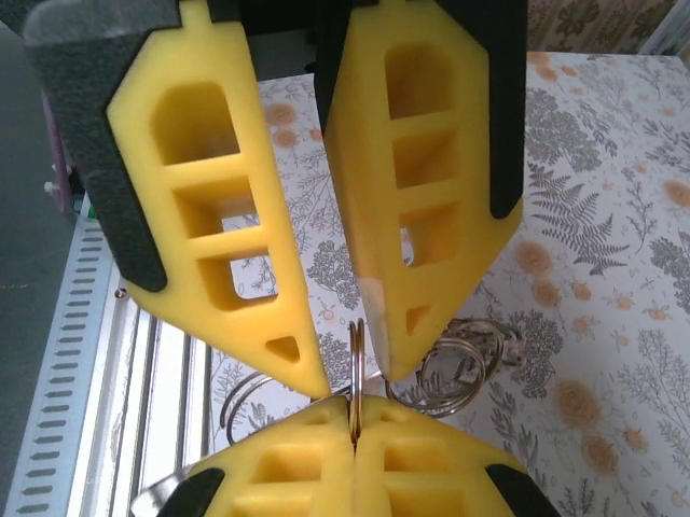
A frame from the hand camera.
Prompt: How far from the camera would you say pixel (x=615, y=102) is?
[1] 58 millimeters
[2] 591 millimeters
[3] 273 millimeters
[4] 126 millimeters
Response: [2] 591 millimeters

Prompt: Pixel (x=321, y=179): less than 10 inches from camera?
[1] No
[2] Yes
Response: [1] No

